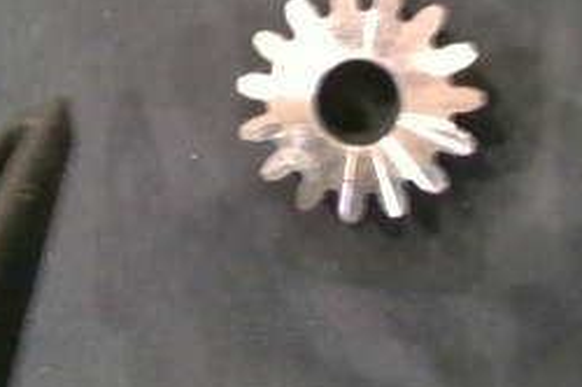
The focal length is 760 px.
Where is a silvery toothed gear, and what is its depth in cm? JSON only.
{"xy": [394, 89], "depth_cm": 14.3}
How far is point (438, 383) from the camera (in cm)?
16.5
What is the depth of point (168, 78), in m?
0.16
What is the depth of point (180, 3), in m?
0.16
